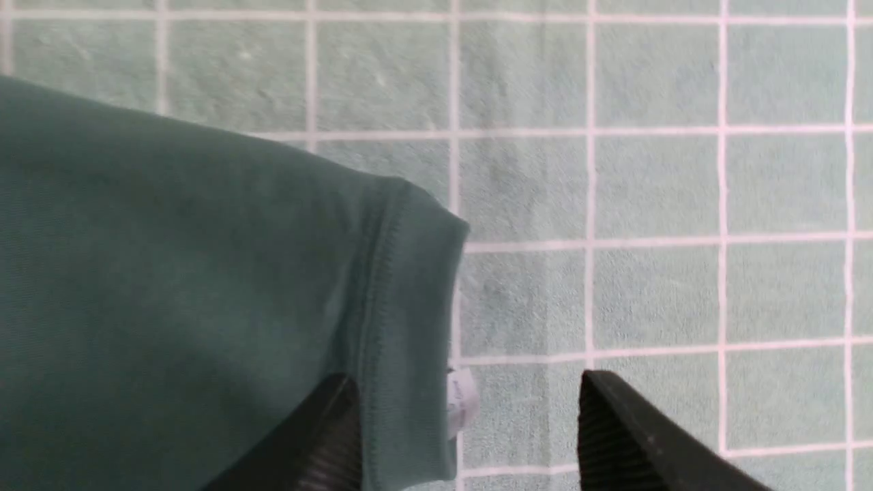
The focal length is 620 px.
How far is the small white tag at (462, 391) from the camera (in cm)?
20.3
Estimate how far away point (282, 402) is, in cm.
18.3
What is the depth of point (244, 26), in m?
0.195
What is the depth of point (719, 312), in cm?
21.4
